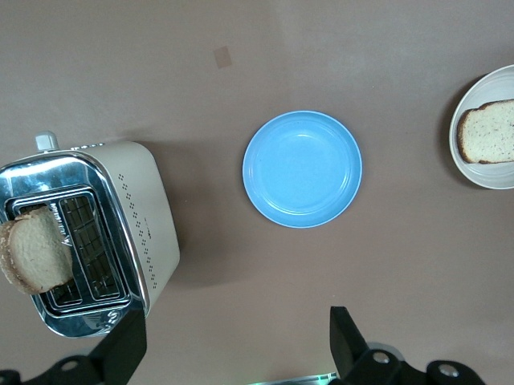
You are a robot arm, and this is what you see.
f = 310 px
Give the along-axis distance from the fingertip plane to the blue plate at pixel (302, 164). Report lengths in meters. 0.380 meters along the approach axis.
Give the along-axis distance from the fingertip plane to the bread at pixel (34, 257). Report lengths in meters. 0.203 meters along the approach axis.
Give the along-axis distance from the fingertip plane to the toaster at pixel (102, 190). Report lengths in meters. 0.211 meters along the approach axis.
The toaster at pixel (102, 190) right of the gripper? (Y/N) N.
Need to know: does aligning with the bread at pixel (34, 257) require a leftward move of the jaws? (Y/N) Y.
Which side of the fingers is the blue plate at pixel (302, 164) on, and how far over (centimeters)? Estimate: 8.3 centimeters to the right.
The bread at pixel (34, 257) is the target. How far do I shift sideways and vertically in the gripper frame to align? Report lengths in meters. You'd move 0.259 meters to the left and 0.029 meters down.
